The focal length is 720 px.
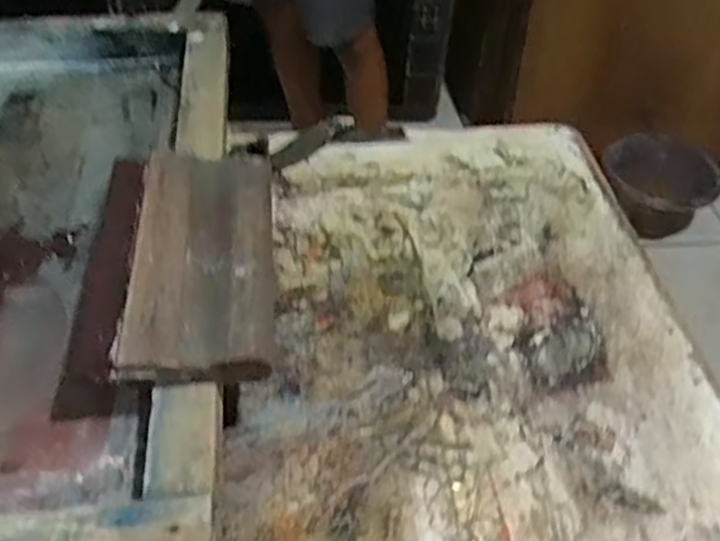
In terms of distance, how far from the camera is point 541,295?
57.4 cm

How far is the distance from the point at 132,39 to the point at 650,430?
0.590 metres

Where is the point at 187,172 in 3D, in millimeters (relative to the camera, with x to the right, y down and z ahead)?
(-124, -70, 516)

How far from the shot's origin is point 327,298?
0.560 meters

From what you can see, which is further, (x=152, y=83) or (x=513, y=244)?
(x=152, y=83)

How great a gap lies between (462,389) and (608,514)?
122mm

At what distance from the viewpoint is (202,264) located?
0.458m

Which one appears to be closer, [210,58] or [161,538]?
[161,538]

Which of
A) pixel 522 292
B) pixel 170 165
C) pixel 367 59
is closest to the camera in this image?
pixel 170 165

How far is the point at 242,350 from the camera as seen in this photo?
1.361 feet

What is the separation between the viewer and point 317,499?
1.454ft

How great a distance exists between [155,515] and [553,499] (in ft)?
0.796

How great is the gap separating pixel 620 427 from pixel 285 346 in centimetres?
24.1

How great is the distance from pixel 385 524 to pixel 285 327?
168 millimetres

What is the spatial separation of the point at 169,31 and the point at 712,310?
1269 mm

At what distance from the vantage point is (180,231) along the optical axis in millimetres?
471

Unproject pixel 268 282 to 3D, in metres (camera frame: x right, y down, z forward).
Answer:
(-0.059, 0.008, 0.458)

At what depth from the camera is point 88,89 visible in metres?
0.690

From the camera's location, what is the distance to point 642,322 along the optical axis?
559 mm

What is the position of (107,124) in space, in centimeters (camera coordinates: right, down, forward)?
(-22.6, -13.1, 64.3)

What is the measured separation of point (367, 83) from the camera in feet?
4.840

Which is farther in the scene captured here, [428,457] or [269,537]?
[428,457]

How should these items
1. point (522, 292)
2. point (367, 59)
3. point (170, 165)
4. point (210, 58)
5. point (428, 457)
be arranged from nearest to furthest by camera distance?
point (428, 457), point (170, 165), point (522, 292), point (210, 58), point (367, 59)
